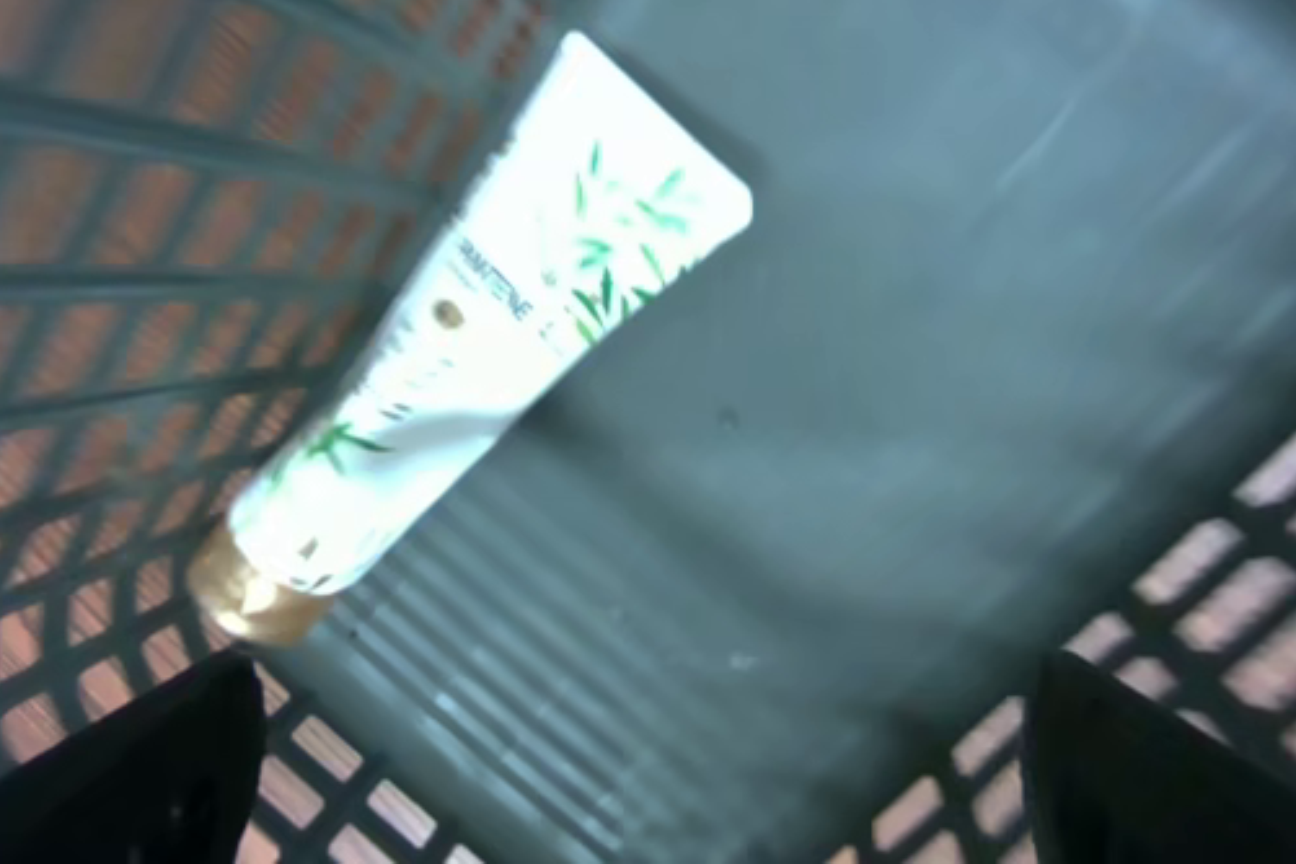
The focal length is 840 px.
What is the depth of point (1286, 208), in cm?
22.5
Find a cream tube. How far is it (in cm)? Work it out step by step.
Position in the image: (604, 203)
Edge pixels: (210, 612), (667, 118)
Apparent span = √((667 - 210)² + (612 - 118)²) = 673 px
Actual span ≈ 21.0 cm
Depth = focal length × actual span / apparent span = 840 × 21.0 / 673 = 26.2 cm
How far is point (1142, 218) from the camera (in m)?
0.234
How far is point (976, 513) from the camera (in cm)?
25.8
